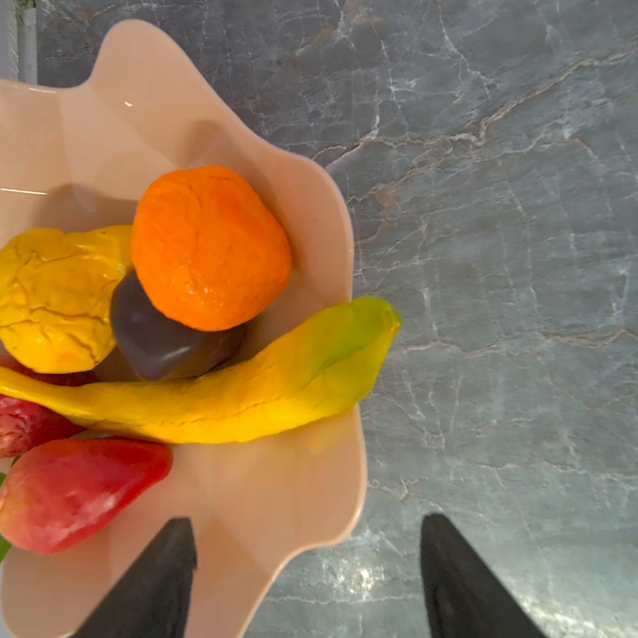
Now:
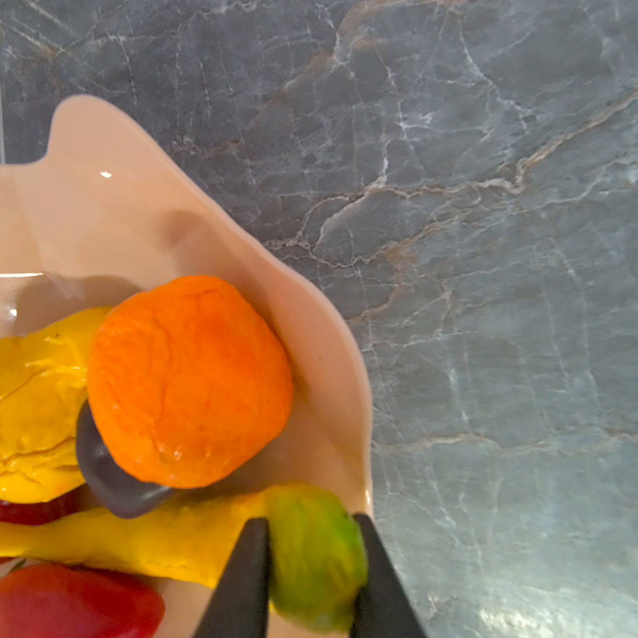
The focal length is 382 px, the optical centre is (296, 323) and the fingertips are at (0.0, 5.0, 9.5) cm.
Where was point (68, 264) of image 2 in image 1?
[92, 184]
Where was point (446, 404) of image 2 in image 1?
[420, 317]
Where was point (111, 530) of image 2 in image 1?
[129, 397]
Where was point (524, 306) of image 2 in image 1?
[483, 236]
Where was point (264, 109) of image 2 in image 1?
[278, 71]
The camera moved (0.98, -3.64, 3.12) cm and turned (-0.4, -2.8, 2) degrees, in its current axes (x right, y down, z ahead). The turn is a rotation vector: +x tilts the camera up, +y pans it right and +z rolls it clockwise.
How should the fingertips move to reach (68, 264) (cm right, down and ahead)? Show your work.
Match in image 1: (92, 184)
Lens distortion: small, but non-square pixels can throw off triangulation
Depth by eye ≈ 16.7 cm
Right of the camera ≈ -10.0 cm
Down from the camera ≈ -2.4 cm
From the fingertips = (right, down, depth) - fingertips = (-10.0, -2.4, 16.7) - (0.0, 5.0, 9.5) = (-10.0, -7.4, 7.2) cm
Would the fingertips close on that exact spot? no
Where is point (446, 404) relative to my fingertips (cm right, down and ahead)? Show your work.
Match in image 1: (420, 317)
Lens distortion: small
Corrected for the turn = (420, 317) rotated by (0.4, 2.8, -2) degrees = (441, 309)
Disparity in y = 309 - 404 = -95 px
Pixels from centre = 309 - 323 = -14 px
Depth = (focal length × move down - pixels from centre × move ahead) / disparity = (382 × (-3.64) - (-14) × 3.12) / (-95) = (-1390.48 - (-43.68)) / (-95) = -1346.8 / (-95) = 14.2 cm
Right of the camera ≈ 5.6 cm
Down from the camera ≈ 2.8 cm
From the fingertips = (right, down, depth) - fingertips = (5.6, 2.8, 14.2) - (0.0, 5.0, 9.5) = (5.6, -2.2, 4.7) cm
Would the fingertips close on that exact spot? no
